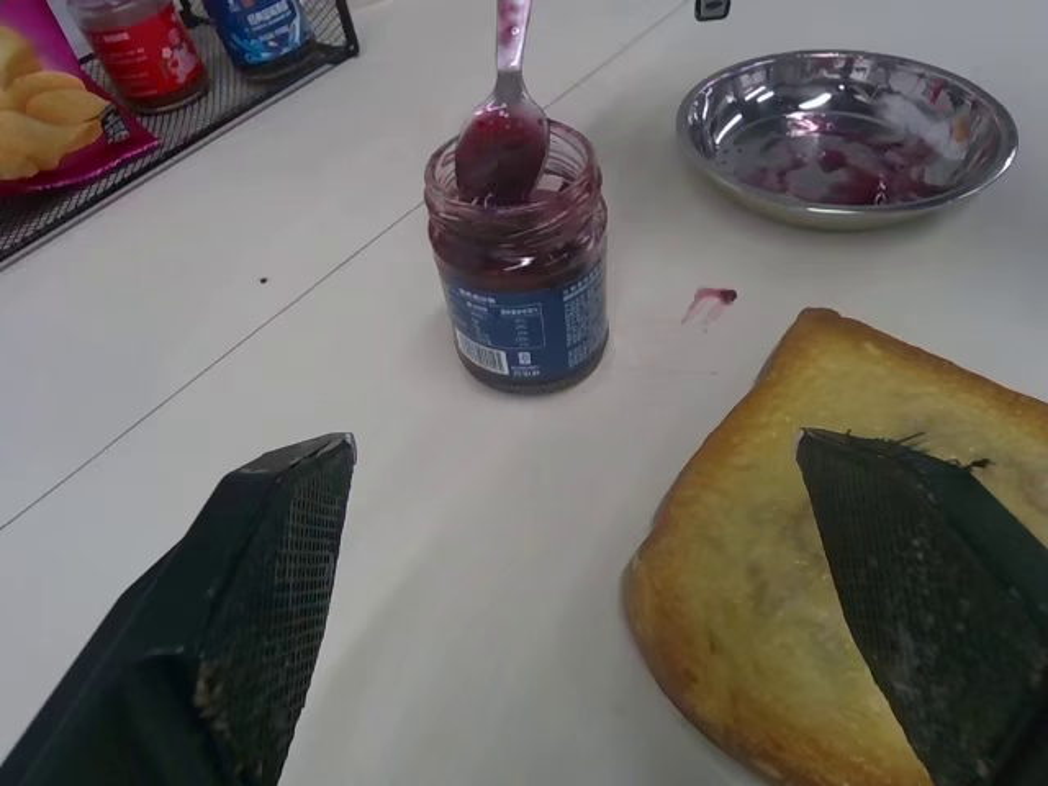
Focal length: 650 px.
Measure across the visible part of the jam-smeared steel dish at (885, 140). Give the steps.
Physical size ~ 13.7 cm
Endpoints: (680, 140), (1017, 140)
Size in the image = 1017 - 680 = 337 px
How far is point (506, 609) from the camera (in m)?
0.188
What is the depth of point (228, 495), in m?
0.071
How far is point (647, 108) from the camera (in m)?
0.363
